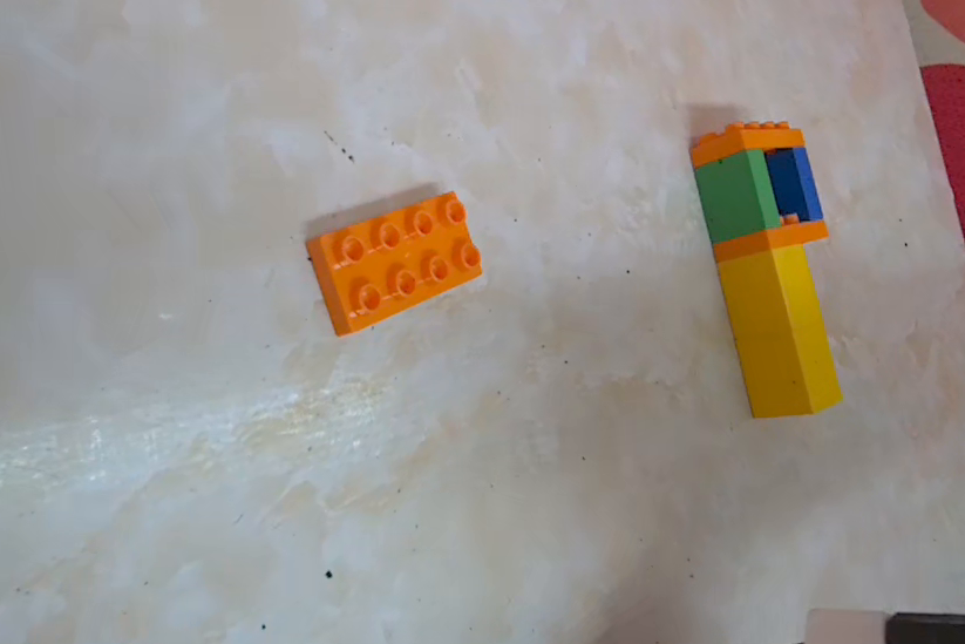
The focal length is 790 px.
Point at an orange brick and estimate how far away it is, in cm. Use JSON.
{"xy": [406, 255], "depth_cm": 27.7}
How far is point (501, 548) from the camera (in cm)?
28.7
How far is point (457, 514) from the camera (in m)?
0.278
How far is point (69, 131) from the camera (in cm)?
22.4
